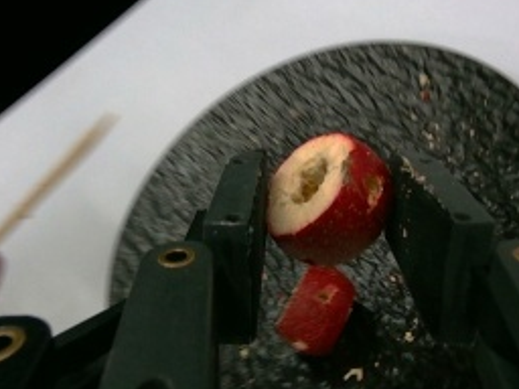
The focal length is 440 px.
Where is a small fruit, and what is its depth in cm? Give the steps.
Position in the image: (329, 185)
Opposite edges: (282, 247), (375, 154)
Span in pixels = sqrt((375 - 282)**2 + (247 - 154)**2) = 132 px
True span ~ 2.7 cm
Distance = focal length * true span / span in pixels = 440 * 2.7 / 132 = 9.0 cm
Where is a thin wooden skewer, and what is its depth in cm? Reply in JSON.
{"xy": [98, 130], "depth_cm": 37.1}
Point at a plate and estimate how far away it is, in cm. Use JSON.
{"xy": [410, 96], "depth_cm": 22.0}
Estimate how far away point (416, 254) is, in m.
0.084
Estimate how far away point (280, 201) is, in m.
0.093
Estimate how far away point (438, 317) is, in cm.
7.5
